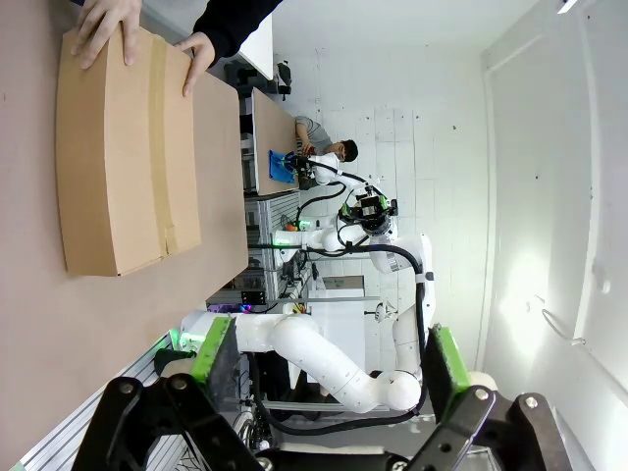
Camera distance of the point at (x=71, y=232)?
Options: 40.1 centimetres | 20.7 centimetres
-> 40.1 centimetres
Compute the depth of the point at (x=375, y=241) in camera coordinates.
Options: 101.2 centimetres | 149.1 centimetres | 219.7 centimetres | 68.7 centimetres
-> 101.2 centimetres
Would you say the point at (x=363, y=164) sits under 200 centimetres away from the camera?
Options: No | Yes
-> No
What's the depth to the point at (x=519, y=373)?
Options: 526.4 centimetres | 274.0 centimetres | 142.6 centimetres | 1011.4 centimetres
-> 274.0 centimetres
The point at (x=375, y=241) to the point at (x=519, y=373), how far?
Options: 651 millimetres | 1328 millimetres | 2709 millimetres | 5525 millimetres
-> 2709 millimetres
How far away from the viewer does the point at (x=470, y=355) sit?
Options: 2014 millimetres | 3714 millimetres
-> 3714 millimetres
